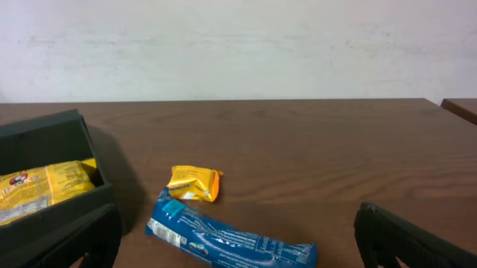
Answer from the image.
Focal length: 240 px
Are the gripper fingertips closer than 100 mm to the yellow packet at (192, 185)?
no
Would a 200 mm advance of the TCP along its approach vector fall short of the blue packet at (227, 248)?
no
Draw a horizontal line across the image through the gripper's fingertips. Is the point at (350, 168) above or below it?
above
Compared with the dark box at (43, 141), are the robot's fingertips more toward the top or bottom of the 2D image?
bottom
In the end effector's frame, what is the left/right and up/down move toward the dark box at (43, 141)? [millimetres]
266 mm left; 75 mm down
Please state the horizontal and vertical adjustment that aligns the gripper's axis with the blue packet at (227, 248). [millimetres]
8 mm left; 118 mm down
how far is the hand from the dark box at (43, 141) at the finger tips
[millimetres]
353 mm
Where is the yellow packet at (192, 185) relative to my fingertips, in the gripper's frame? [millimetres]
57 mm left; 118 mm down; 180 mm forward
